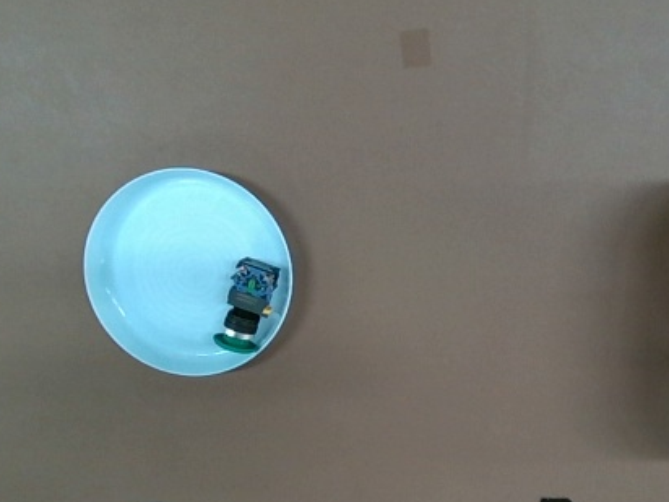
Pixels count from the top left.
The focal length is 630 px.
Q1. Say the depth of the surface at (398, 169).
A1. 21.4 inches

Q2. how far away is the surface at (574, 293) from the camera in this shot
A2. 21.1 inches

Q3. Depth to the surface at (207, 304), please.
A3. 22.8 inches

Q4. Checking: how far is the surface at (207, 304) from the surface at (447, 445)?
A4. 10.1 inches

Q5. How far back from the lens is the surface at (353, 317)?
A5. 22.3 inches

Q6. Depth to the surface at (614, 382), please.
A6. 21.3 inches

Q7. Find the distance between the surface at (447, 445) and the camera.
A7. 22.5 inches

